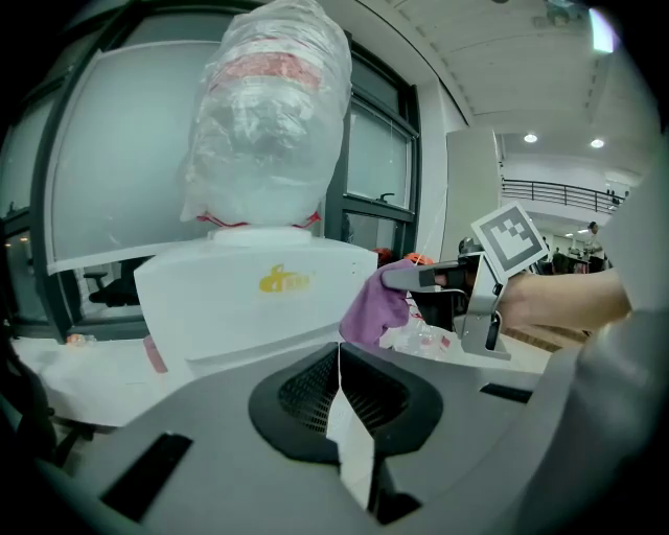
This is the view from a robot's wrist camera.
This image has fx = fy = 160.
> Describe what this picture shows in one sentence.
A white water dispenser topped with a plastic-wrapped bottle stands by dark-framed windows, while a gripper on the right holds a purple cloth and a bare forearm is visible behind it.
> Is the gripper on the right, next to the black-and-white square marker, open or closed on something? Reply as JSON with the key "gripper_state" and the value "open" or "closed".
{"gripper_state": "closed"}
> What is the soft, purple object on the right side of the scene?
It is a purple cloth.
> When you look at this photo, can you tell me which of the two, pixel <469, 302> or pixel <391, 148>, is positioned farther away from the camera that took it?
pixel <391, 148>
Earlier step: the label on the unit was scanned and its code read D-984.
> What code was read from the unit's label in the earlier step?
The code read from the label was D-984.
> What distance is pixel <253, 340> from the camera at (centimetres)?
14.7
> Measured from the camera, is the yellow logo located at <284, 279> farther than pixel <318, 168>?
no
